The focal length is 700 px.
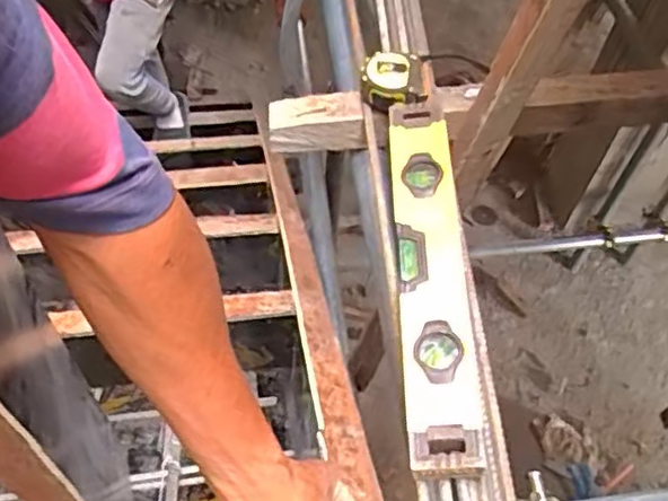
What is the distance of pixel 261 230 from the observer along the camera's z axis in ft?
4.680

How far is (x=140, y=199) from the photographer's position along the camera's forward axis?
0.381 meters

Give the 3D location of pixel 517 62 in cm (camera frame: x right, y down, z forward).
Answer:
(18.3, -18.8, 70.3)

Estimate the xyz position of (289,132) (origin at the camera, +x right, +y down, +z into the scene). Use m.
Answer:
(-0.051, -0.136, 0.809)

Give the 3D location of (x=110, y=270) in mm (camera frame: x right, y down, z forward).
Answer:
(-126, 11, 395)

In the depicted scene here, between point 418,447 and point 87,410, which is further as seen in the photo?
point 87,410

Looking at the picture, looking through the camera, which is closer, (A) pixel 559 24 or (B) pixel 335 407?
(A) pixel 559 24

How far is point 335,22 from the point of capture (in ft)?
3.235

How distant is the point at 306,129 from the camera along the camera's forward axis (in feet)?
2.633

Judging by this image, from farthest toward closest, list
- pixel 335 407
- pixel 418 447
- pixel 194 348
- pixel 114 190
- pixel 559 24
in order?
pixel 335 407
pixel 559 24
pixel 418 447
pixel 194 348
pixel 114 190

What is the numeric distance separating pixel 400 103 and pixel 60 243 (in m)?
0.466

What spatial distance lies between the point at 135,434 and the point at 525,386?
55.08 inches

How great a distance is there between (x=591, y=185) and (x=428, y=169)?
2094 millimetres

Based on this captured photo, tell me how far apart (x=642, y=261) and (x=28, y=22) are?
262.9cm

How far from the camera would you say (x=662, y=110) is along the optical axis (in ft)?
2.840

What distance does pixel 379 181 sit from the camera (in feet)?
2.427

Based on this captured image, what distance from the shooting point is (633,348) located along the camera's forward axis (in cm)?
249.4

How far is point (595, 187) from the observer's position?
263.2cm

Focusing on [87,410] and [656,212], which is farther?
[656,212]

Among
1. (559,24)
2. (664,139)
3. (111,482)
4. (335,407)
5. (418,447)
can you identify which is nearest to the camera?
(418,447)

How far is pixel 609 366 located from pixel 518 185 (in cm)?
76.6

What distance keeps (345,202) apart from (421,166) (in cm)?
194.0

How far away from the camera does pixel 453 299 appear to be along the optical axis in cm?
63.4
